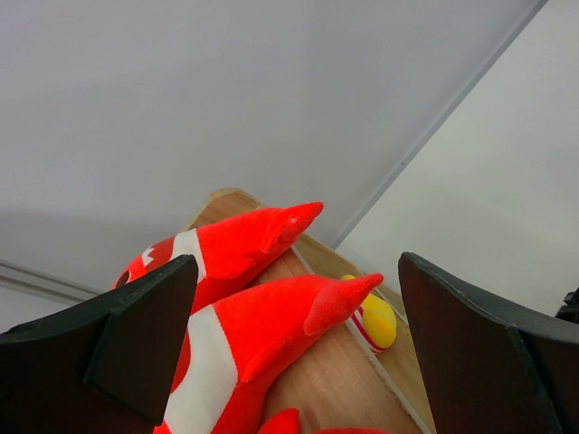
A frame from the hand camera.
Tell me the distance from the camera to the yellow toy @ (375,321). (in centimeters) Round it. The camera is 42 cm from the yellow toy @ (375,321).
Distance of point (98,120) from the lens, in centimeters? Round it. Roughly 55 cm from the viewpoint.
In terms of distance to the camera, which is greater: point (382,46) or point (148,330)? I'd go with point (382,46).
depth check: point (365,259) beyond point (397,419)? Return a boolean. True
Tell me how far into the scene point (298,99) sits, measured from the camera. (in centimeters) Round it. It's 69 cm away.
Give an estimate of the distance between point (148,330) and point (365,259). (in centimeters) Round it. Somewhere around 75 cm.
Give me the direct distance from the yellow toy @ (375,321) to point (382,46). (in centimeters) Round it. About 56 cm apart.
